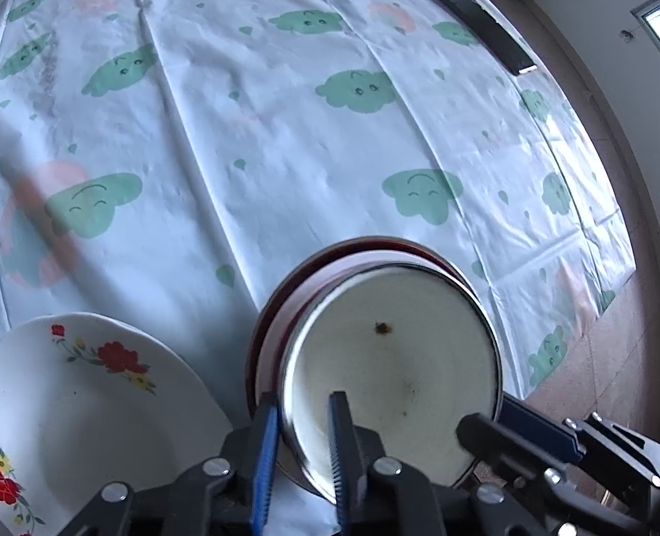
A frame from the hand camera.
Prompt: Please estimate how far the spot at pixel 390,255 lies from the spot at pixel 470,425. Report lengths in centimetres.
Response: 8.3 centimeters

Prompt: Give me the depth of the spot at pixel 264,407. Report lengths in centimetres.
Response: 10.3 centimeters

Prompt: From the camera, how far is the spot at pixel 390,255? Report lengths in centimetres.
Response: 14.3 centimeters

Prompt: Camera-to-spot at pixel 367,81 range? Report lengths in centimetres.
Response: 24.8 centimeters

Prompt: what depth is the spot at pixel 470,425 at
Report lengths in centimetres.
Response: 12.7 centimeters

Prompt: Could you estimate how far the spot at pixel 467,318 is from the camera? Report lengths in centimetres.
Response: 14.8 centimeters

